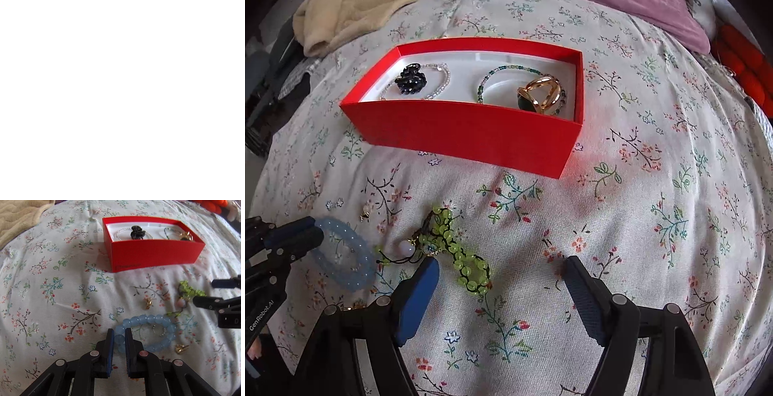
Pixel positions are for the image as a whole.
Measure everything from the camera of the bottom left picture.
Question: So how far away from us is the point at column 161, row 333 in this picture in centimeters? A rough figure will do. Answer in JSON.
Answer: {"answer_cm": 13}

Question: Okay, the point at column 113, row 339 versus the point at column 97, row 298: which one's closer to the camera? Answer in JSON.
Answer: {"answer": "point at column 113, row 339"}

Question: Is the point at column 54, row 315 less than 6 centimetres away from where the picture was taken? Answer in JSON.
Answer: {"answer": false}

Question: What depth does the camera see the point at column 146, row 257 at in centimeters? A rough figure will do. Answer in JSON.
Answer: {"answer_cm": 16}

Question: Tell me the distance from the viewpoint to the point at column 172, row 353. In centimeters, please. A rough figure will do. Answer in JSON.
Answer: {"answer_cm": 12}

Question: Say whether the point at column 183, row 261 is located less than 10 centimetres from the camera that shot this. Answer in JSON.
Answer: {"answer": false}

